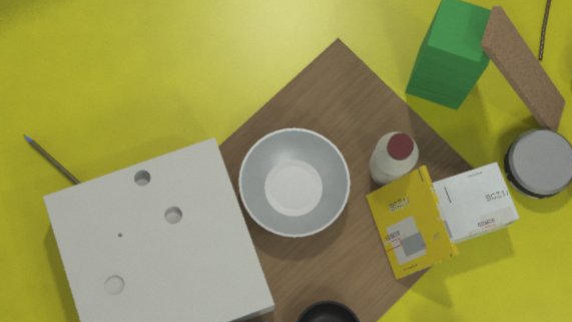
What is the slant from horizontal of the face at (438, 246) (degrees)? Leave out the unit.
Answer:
53
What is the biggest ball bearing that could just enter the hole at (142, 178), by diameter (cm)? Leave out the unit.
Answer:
2.0
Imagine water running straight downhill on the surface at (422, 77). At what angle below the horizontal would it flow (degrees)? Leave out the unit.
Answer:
90
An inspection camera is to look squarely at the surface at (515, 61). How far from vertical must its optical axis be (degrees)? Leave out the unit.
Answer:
56
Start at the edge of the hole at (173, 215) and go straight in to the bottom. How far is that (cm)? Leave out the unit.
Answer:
1.0
